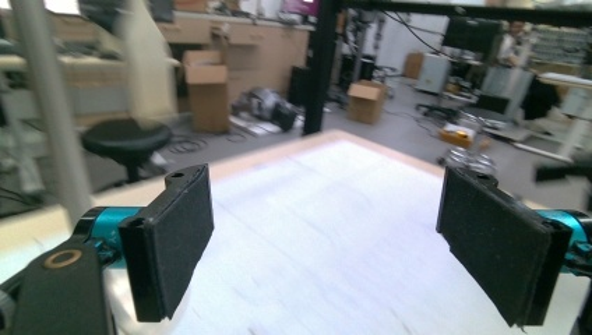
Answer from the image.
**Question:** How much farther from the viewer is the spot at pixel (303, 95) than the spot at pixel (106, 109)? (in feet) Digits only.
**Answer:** 4.5

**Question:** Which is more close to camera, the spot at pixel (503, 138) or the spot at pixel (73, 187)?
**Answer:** spot at pixel (73, 187)

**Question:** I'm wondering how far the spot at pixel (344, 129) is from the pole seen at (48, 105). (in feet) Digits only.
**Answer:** 8.9

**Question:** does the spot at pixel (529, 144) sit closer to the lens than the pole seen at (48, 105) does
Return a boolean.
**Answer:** false

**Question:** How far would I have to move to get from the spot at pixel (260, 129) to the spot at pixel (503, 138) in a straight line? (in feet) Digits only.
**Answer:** 8.1

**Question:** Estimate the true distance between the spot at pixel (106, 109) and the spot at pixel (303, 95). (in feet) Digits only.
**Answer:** 6.2

